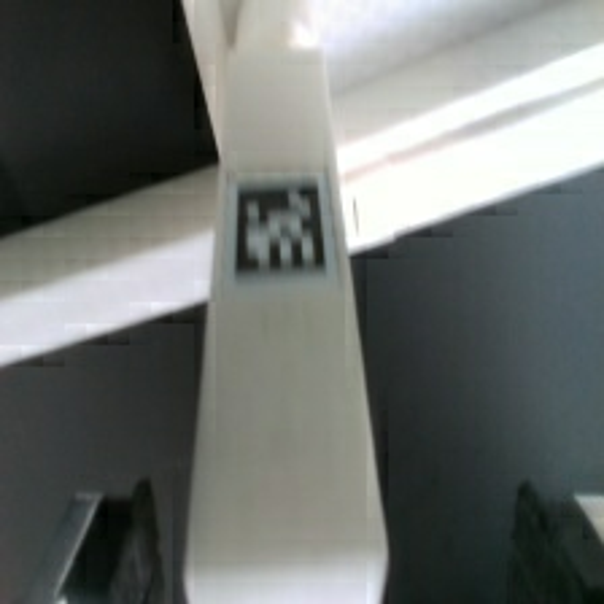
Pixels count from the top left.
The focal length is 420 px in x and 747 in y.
Query: Depth estimate for the surface at (x=109, y=527), please. Measure in inches.
Result: 3 inches.
Query: Estimate how far the surface at (x=95, y=365) lies from the surface at (x=195, y=497) in the physical scene. Measure in inches.
Result: 8 inches.
Query: How much is the distance from the surface at (x=451, y=349) to the surface at (x=502, y=510) in inches?
Result: 5 inches.
